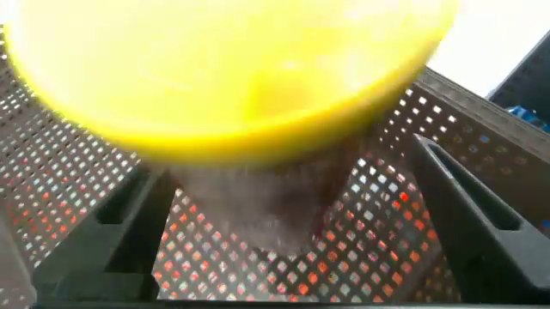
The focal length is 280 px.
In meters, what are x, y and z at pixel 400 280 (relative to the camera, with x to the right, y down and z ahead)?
(0.087, 0.085, 0.196)

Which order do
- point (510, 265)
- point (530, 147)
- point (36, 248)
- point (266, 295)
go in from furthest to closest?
point (36, 248)
point (266, 295)
point (530, 147)
point (510, 265)

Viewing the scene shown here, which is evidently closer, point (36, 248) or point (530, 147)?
point (530, 147)

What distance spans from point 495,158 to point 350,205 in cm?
9.8

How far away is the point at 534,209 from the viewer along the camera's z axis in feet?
0.546

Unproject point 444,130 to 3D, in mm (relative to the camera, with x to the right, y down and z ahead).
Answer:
(114, -18, 191)

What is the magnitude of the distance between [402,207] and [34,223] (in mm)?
318

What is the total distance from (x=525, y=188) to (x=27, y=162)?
416 millimetres

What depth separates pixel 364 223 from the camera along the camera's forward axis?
0.213m

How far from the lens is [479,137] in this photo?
178mm

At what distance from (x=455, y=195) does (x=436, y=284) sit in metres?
0.128

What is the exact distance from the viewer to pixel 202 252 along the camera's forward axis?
0.727 ft

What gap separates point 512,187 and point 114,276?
219 millimetres

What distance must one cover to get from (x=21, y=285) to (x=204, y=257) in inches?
5.60

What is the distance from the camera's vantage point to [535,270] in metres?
0.067

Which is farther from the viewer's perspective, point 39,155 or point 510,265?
point 39,155

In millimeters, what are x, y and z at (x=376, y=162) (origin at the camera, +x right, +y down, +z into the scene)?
(82, 4, 229)

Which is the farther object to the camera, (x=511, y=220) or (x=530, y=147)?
(x=530, y=147)

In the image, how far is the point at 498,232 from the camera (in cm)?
7.8

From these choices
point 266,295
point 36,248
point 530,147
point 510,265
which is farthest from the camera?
point 36,248

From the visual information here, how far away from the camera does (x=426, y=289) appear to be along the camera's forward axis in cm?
18.9

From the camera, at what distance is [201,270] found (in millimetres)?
217

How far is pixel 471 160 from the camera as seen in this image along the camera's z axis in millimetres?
190
